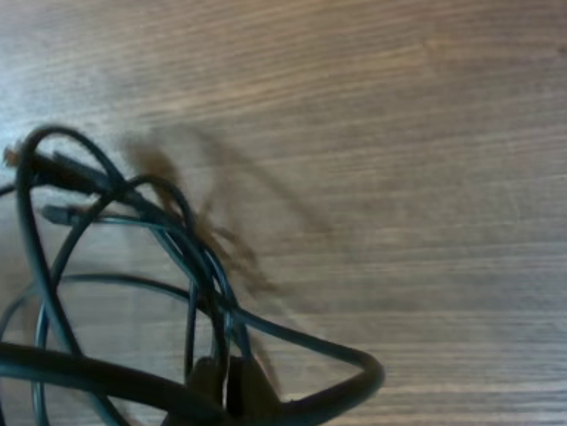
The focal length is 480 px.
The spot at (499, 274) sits 189 millimeters from the camera.
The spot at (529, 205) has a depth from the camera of 186 millimeters.
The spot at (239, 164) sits 194 millimeters from the camera.
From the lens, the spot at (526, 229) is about 187 millimeters away.
